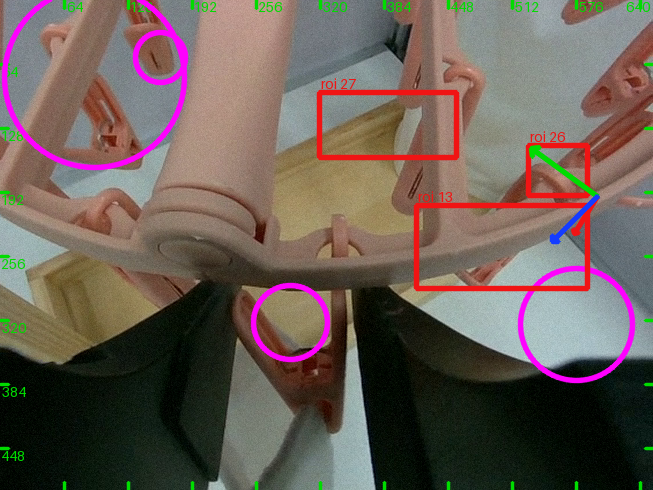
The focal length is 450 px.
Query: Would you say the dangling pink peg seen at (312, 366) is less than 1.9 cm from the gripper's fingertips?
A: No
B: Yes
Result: A
